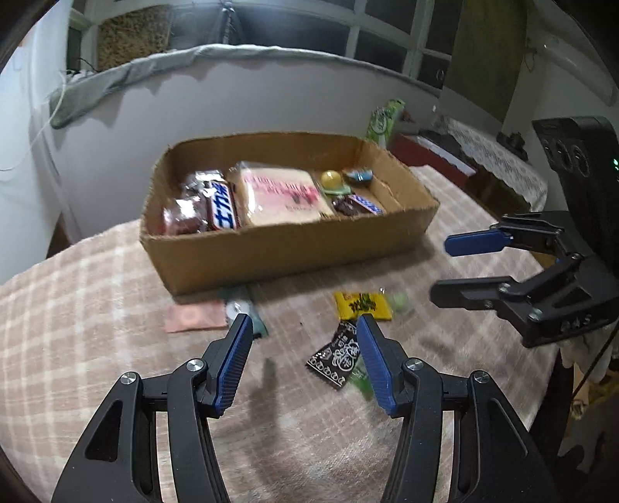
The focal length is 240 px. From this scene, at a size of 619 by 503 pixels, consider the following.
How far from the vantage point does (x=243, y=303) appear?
17.2cm

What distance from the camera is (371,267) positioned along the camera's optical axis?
0.725ft

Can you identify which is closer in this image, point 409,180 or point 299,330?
point 299,330

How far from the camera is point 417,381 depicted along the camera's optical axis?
0.07m

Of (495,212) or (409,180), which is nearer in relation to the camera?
(409,180)

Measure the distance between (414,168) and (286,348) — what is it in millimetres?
415

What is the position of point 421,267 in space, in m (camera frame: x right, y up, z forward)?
(0.123, -0.010, 0.230)

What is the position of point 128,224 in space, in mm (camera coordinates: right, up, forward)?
(-201, 37, 215)

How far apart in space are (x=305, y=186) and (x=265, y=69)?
52.3 centimetres

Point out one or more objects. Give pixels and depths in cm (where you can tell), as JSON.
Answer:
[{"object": "yellow packet", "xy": [364, 306], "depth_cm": 17.9}, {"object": "black packet", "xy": [337, 356], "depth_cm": 14.9}, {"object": "pink packet", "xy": [194, 317], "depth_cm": 15.9}, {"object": "green carton", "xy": [383, 120], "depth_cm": 76.3}, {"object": "teal packet", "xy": [244, 310]}, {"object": "wrapped bread pack", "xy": [282, 194], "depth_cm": 20.5}]

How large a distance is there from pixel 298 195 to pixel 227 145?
11.9cm

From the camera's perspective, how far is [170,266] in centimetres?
14.3

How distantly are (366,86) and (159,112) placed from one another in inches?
27.06

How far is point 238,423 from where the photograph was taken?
0.12 m

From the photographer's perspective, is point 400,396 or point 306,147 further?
point 306,147

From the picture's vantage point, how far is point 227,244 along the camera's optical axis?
14.4 centimetres

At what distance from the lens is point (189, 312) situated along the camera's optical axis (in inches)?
6.36

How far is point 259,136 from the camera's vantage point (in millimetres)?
257
